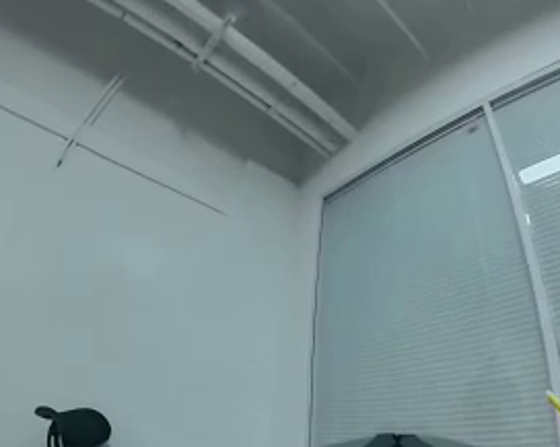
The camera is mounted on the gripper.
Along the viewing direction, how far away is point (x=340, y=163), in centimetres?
Looks like 190.7 cm.
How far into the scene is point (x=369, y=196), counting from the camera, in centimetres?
Roughly 156.1 cm from the viewpoint.
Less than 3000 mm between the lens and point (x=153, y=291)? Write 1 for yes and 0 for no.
1
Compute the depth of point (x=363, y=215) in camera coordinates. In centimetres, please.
About 153.7 cm from the camera.
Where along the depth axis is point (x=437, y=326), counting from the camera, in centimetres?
Point (x=437, y=326) sits about 92.6 cm away.
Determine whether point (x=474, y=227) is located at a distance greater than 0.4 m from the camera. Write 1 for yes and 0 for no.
1
